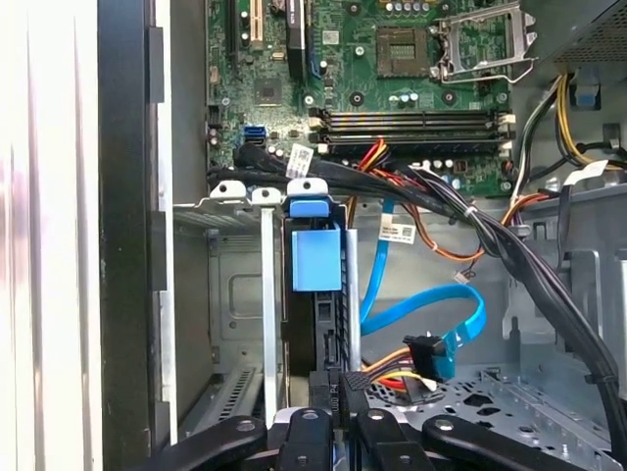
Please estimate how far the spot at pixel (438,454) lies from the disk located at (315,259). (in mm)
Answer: 88 mm
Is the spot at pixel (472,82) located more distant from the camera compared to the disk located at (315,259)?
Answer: yes
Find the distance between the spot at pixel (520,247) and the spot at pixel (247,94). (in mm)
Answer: 229 mm
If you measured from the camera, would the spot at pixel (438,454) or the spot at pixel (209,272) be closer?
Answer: the spot at pixel (438,454)
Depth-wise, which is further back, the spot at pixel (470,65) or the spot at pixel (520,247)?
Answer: the spot at pixel (470,65)
